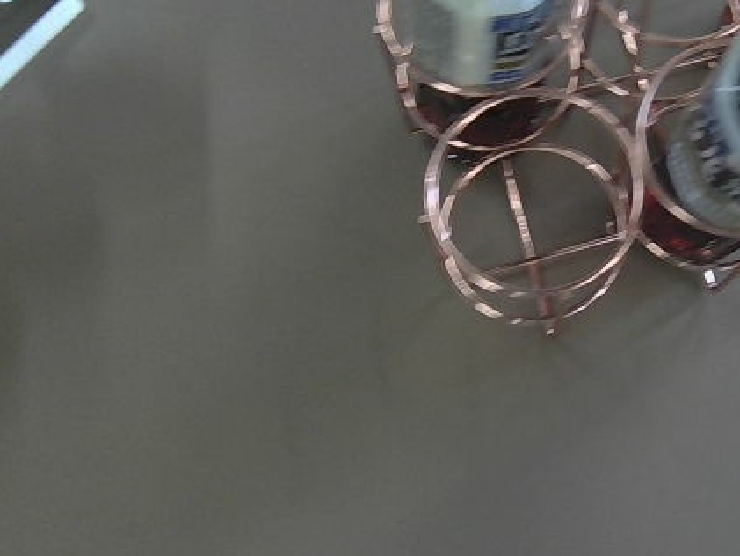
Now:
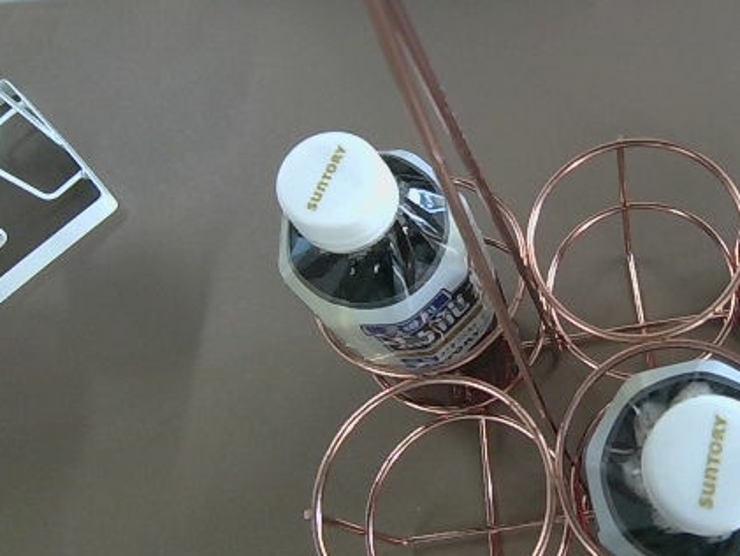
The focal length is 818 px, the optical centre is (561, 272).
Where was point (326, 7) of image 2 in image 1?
out of view
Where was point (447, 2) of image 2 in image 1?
out of view
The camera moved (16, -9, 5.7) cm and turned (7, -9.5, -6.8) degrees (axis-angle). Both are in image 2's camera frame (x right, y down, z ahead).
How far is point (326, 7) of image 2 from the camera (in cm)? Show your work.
Same point in image 1: out of view, so can't triangulate
Estimated depth ≈ 53.9 cm
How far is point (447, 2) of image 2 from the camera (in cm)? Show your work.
Same point in image 1: out of view, so can't triangulate
Estimated depth ≈ 52.9 cm
